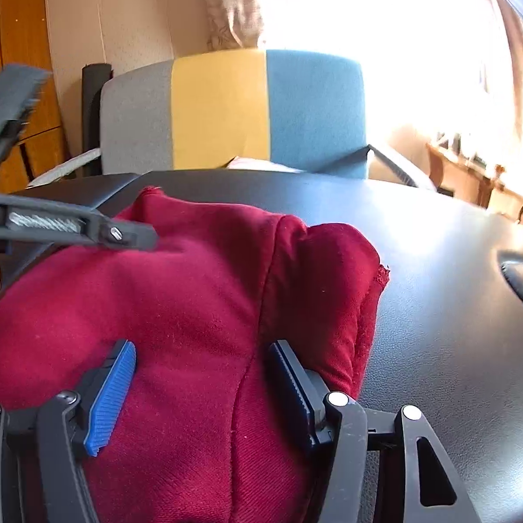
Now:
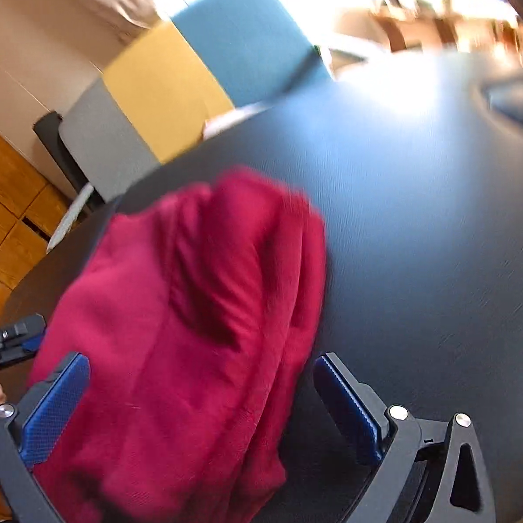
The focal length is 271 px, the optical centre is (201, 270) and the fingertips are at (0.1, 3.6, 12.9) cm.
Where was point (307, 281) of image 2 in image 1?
[365, 346]
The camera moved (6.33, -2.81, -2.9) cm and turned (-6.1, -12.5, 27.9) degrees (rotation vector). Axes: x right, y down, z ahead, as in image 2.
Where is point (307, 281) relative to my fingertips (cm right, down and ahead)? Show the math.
Same point in image 1: (365, 346)
Lens distortion: too large to triangulate
Estimated depth ≈ 14.6 cm
Right of the camera ≈ 6.1 cm
Down from the camera ≈ 0.6 cm
Offset = (right, down, depth) - fingertips = (6.1, 0.6, 14.6) - (0.1, 3.6, 12.9) = (6.0, -3.0, 1.7) cm
Between the fingers? no
